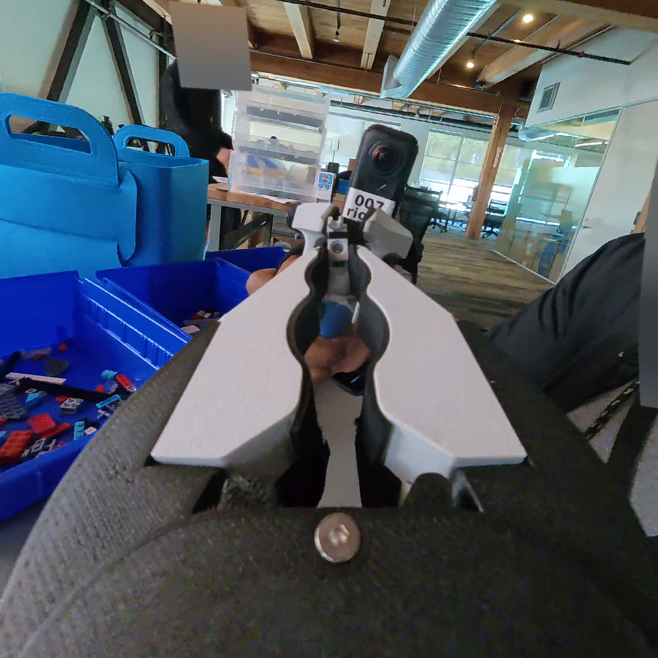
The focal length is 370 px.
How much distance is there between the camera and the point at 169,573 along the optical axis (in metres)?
0.05

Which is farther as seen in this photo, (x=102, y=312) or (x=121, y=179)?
(x=121, y=179)

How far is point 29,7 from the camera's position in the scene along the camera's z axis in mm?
3971

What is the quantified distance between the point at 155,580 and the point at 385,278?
86mm

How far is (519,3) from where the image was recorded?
2.89m

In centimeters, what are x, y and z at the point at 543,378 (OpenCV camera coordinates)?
(22.5, 4.6, 38.6)

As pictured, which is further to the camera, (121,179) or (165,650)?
(121,179)

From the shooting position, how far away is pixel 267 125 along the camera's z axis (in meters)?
1.64

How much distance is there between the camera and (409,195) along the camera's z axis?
94.05 inches

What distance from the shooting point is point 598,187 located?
439.1cm

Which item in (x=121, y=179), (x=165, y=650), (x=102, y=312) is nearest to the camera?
(x=165, y=650)

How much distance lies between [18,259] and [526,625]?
0.74 m

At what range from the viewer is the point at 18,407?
40.6cm

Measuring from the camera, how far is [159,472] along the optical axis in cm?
6.6

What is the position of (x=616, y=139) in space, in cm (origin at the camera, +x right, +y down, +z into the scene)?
(351.0, -235.0, 412.5)

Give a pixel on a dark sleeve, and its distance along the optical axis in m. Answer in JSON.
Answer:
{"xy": [571, 316], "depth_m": 0.370}

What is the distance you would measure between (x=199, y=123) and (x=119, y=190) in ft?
4.98

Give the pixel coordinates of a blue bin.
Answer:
(52, 480)

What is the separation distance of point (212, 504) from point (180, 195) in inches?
26.04
